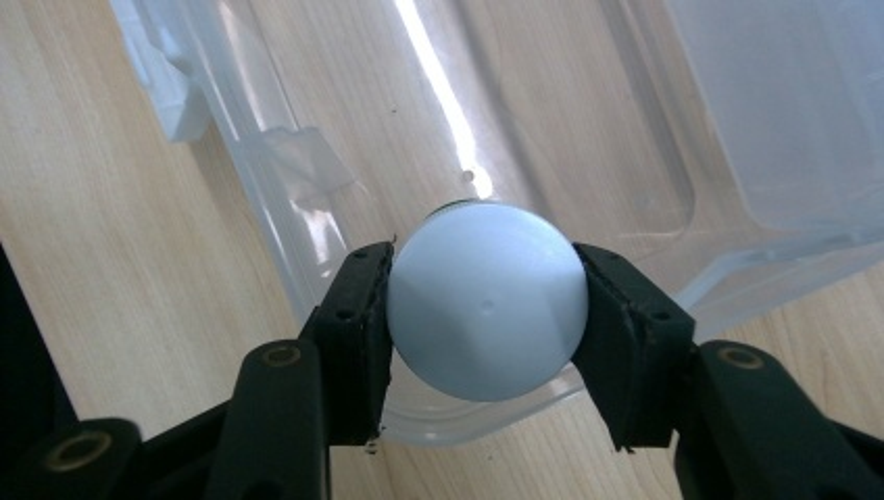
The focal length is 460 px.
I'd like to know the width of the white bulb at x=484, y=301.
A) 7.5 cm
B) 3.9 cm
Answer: B
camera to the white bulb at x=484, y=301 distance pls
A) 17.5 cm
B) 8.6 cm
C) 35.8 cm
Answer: B
